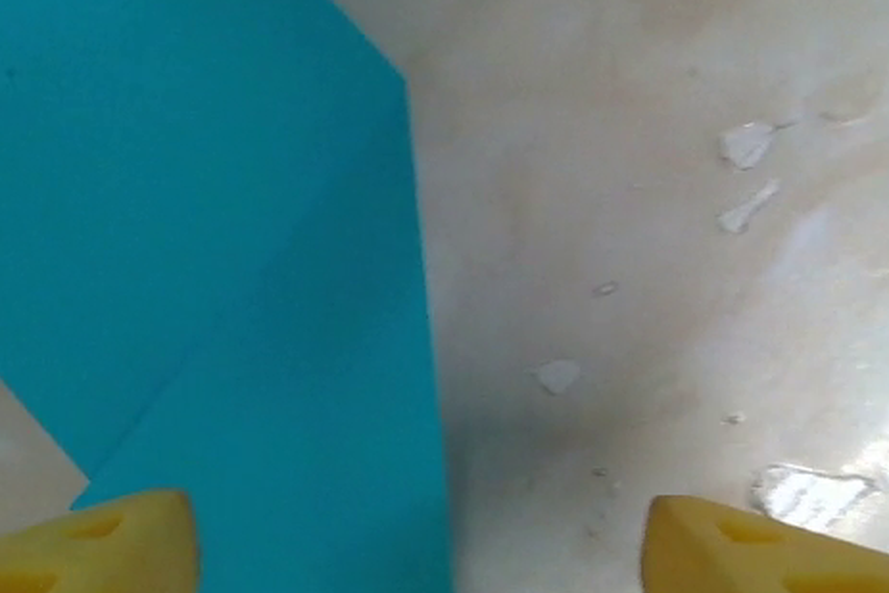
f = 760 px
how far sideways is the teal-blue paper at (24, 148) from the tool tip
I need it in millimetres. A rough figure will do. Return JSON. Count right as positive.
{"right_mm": -65}

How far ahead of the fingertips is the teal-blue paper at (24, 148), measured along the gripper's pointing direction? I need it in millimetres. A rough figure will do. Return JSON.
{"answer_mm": 48}

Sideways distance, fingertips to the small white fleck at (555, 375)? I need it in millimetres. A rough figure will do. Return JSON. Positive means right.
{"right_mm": 23}

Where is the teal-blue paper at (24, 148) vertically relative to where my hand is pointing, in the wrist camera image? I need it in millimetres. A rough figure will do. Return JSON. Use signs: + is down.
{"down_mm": -34}

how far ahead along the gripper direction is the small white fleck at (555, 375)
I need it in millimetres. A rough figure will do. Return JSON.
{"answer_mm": 35}

